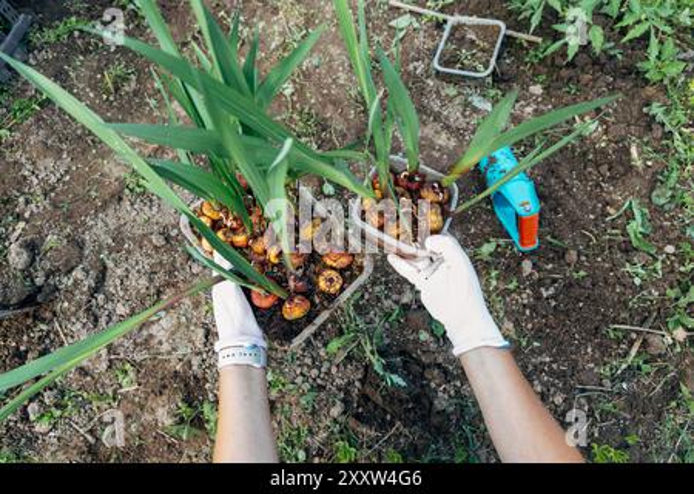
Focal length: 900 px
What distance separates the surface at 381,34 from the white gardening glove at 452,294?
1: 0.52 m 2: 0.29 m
1
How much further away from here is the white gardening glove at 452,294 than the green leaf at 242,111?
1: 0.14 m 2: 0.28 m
2
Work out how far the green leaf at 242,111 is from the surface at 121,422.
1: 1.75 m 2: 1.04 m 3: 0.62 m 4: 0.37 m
3
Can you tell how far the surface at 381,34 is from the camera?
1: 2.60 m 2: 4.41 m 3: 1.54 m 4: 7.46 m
3
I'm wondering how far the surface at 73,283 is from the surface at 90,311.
0.05 m
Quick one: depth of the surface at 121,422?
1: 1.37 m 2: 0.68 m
1
